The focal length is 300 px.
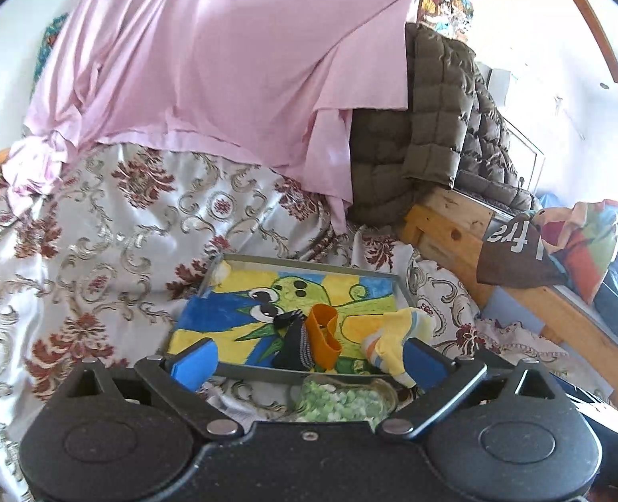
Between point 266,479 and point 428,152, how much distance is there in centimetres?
71.2

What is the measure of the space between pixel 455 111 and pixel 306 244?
19.40 inches

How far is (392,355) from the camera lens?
1.107 ft

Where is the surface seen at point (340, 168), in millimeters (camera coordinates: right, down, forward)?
(82, -217, 761)

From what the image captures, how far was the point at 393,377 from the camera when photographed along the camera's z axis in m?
0.327

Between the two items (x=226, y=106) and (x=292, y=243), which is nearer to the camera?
(x=292, y=243)

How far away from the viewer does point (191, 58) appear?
0.753 meters

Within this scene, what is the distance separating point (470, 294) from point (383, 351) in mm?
327

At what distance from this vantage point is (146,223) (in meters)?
0.513

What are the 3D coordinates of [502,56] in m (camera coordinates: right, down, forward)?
(1.126, -1.169, 1.189)

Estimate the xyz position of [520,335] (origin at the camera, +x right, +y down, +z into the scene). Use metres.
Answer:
(0.369, 0.142, 0.407)

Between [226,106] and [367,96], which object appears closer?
[367,96]

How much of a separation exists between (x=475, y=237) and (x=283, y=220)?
42.2cm

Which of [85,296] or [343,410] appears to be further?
[85,296]

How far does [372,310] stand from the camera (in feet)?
1.706

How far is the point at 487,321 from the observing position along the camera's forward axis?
483 millimetres

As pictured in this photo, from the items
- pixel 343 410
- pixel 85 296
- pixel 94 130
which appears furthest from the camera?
pixel 94 130

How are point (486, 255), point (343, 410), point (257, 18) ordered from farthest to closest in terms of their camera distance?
point (257, 18) > point (486, 255) > point (343, 410)

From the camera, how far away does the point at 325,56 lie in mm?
886

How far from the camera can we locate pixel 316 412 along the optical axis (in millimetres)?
281

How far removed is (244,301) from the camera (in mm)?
487

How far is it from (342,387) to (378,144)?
65.8cm

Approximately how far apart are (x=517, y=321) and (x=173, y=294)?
2.063 ft
